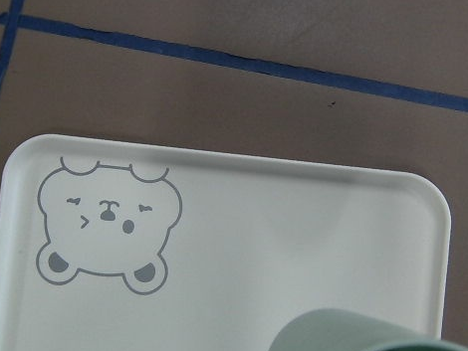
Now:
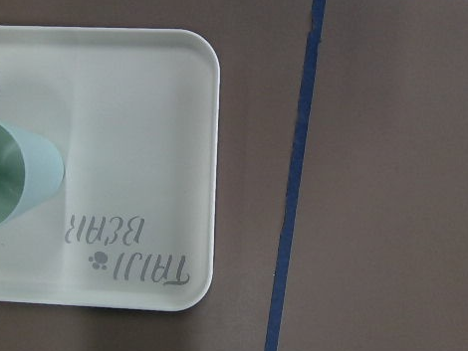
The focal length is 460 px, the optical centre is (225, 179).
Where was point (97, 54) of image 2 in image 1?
[301, 188]
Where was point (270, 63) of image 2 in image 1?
out of view
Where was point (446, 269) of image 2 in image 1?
out of view
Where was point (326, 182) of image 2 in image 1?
out of view
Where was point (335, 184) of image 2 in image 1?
out of view
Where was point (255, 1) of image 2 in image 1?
out of view
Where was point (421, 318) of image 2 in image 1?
out of view
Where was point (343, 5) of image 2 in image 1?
out of view
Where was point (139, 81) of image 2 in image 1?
[348, 222]
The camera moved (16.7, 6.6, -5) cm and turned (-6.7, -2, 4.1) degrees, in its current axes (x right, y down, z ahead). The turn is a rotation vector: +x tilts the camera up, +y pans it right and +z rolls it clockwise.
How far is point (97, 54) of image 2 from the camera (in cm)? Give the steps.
Same point in image 1: (301, 188)
Lens distortion: small
With the camera's turn undone = (301, 188) rotated by (6.7, 2, -4.1) degrees = (317, 128)
Shift in x = 317 - 97 = 220 px
Pixels from centre = 317 - 225 = 92 px
Depth = (focal length * move right - pixels from centre * move ahead) / shift = (460 * 16.7 - 92 * (-5)) / 220 = (7682 - (-460)) / 220 = 8142 / 220 = 37.0 cm
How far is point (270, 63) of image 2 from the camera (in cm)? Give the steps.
Same point in image 1: out of view, so can't triangulate
Depth: about 36.4 cm
